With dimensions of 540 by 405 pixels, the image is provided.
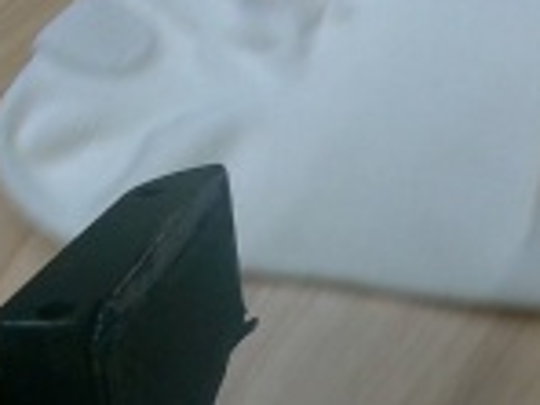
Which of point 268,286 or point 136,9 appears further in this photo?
point 136,9

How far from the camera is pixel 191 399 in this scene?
8.4 cm

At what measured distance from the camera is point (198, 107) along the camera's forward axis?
0.180 metres

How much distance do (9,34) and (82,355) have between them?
0.152 m

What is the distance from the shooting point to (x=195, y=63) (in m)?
0.186

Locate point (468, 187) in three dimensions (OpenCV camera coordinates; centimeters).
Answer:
(3.9, -0.3, 15.2)

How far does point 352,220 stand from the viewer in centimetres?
15.6

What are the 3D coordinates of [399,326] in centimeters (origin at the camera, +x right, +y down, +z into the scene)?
(2.4, 2.3, 14.3)

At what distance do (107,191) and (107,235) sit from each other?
0.295ft

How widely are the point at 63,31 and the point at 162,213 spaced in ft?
0.408

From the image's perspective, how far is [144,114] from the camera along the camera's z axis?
0.599ft

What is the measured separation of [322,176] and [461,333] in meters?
0.044

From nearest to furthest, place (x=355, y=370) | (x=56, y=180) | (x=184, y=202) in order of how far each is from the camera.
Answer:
(x=184, y=202), (x=355, y=370), (x=56, y=180)

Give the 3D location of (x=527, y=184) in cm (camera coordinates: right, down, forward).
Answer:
(5.0, -0.4, 15.0)

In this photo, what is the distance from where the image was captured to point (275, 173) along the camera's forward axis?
0.545ft

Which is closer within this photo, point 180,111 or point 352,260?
point 352,260

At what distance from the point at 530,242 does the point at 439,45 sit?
52 mm

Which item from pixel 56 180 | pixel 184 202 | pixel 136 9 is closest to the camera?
pixel 184 202

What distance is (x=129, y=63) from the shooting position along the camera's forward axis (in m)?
0.191

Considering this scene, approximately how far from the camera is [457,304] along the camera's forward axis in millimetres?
141

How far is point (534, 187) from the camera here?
5.85 inches

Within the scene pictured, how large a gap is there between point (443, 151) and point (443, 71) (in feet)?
0.068
